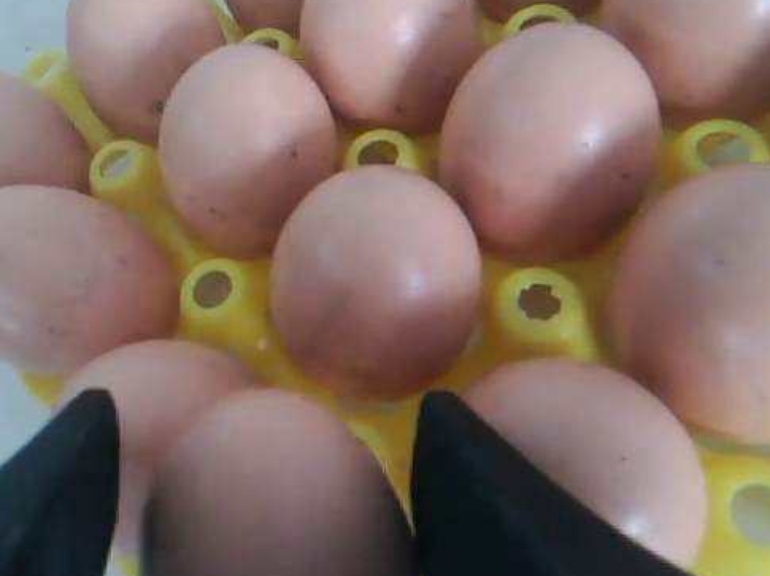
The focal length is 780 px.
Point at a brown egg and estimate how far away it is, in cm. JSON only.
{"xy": [550, 159], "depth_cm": 14.4}
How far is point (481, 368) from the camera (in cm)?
15.0
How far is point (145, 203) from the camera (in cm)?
19.6
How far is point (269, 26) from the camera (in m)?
0.214
